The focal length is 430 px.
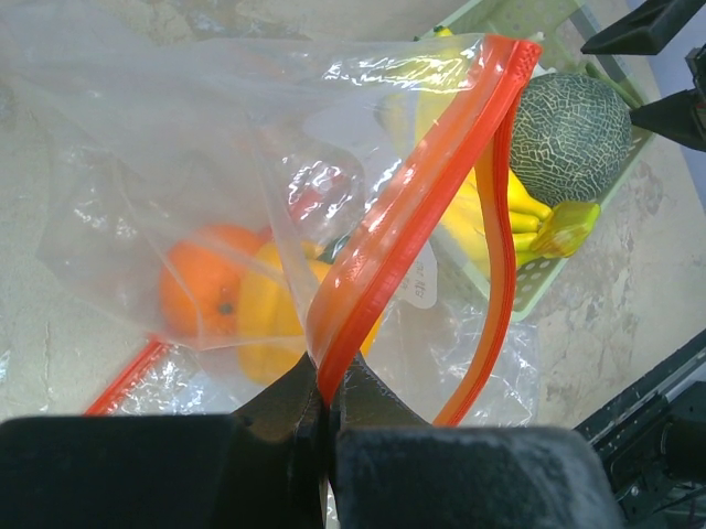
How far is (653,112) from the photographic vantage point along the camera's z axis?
0.39m

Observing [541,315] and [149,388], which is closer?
[149,388]

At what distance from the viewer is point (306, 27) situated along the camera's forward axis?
379 millimetres

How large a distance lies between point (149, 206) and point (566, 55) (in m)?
0.42

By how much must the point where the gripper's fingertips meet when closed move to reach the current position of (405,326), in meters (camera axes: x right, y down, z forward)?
(0.047, 0.024, 0.208)

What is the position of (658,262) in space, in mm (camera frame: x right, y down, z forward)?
(372, -7, 527)

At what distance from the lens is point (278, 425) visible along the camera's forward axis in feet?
0.23

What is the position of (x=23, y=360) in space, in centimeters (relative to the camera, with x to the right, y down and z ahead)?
(-20.9, 5.8, 26.4)

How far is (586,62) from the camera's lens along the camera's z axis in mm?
426

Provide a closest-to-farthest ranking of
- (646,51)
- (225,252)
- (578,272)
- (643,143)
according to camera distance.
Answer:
(225,252)
(646,51)
(643,143)
(578,272)

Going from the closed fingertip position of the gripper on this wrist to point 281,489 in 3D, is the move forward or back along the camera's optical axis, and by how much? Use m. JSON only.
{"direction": "back", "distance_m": 0.098}

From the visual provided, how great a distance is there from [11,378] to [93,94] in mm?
196

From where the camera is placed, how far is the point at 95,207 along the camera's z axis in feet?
0.94

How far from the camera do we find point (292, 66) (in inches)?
12.29

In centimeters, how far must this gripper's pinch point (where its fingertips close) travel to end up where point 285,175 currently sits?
18.5

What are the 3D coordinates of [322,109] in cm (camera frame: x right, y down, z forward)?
(-2.6, -11.4, 30.7)

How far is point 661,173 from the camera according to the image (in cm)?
55.5

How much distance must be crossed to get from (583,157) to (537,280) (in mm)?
103

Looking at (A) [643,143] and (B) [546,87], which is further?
(A) [643,143]

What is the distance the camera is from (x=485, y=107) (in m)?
0.09

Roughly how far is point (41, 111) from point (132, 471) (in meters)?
0.35

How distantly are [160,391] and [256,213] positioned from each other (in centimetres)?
13.9

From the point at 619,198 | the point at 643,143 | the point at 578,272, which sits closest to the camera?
the point at 643,143

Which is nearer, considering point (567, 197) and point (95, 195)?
point (95, 195)

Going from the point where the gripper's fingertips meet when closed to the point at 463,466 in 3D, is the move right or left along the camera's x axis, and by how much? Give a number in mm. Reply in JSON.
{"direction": "right", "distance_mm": 16}

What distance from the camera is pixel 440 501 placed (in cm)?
2.9

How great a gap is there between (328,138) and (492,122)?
0.763ft
